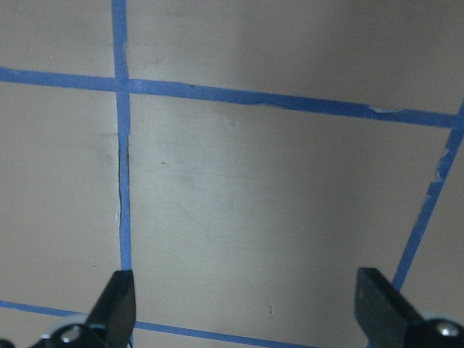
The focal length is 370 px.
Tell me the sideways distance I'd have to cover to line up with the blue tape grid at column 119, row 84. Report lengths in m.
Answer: left: 0.085 m
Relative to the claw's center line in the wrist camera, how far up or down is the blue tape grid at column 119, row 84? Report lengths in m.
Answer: up: 0.089 m
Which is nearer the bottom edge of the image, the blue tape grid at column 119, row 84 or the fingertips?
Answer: the fingertips
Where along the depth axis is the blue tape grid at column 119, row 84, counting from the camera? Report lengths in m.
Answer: 0.266 m
